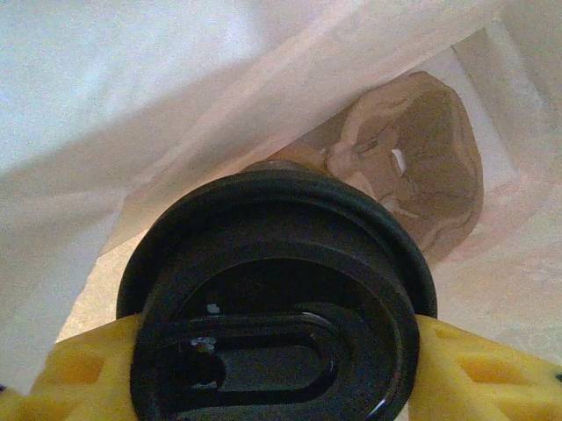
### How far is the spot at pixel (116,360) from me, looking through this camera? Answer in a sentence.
The camera is separated from the spot at pixel (116,360) by 6.8cm.

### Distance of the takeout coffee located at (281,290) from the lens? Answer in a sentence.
The depth of the takeout coffee located at (281,290) is 7.5cm.

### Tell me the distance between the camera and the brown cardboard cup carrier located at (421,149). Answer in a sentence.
The brown cardboard cup carrier located at (421,149) sits 20.4cm from the camera.

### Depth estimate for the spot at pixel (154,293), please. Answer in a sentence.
The camera is separated from the spot at pixel (154,293) by 7.2cm.

